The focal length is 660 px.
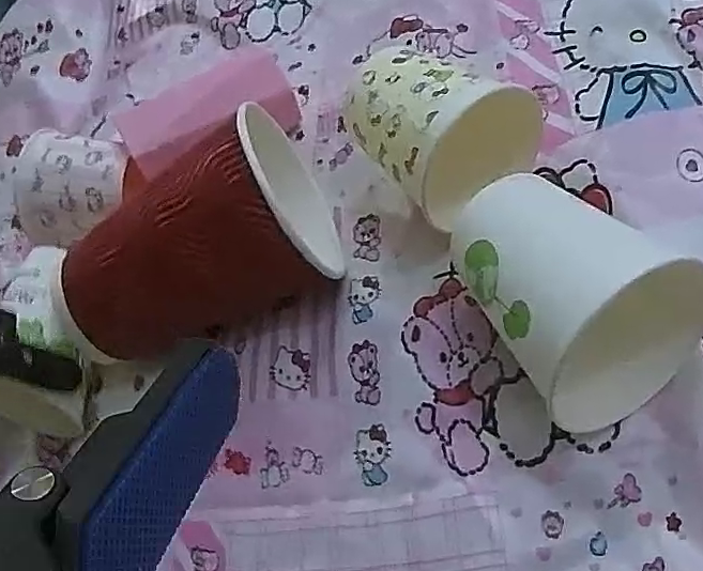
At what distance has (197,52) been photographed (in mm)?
463

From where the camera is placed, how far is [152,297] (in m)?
0.277

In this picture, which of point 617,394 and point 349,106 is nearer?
point 617,394

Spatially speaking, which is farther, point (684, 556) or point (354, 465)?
point (354, 465)

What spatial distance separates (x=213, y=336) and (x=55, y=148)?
0.144 m

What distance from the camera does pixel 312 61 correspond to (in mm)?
408

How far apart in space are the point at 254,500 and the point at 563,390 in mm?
142

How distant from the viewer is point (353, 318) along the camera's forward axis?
11.43 inches

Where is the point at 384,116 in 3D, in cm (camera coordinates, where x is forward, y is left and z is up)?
(27.1, -1.3, 7.1)

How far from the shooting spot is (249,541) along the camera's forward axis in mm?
260

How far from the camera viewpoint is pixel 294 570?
246mm

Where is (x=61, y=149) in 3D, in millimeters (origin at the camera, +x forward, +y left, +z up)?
(345, 168, 68)

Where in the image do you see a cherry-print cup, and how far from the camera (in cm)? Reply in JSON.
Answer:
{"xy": [585, 291], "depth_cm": 18.4}

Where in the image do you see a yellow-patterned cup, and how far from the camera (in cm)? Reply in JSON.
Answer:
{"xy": [439, 128], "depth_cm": 24.5}

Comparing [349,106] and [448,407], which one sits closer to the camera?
[448,407]

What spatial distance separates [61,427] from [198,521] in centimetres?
9.3

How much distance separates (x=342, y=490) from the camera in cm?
25.6

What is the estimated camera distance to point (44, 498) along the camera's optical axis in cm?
8.2

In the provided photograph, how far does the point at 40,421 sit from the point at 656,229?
0.310 metres
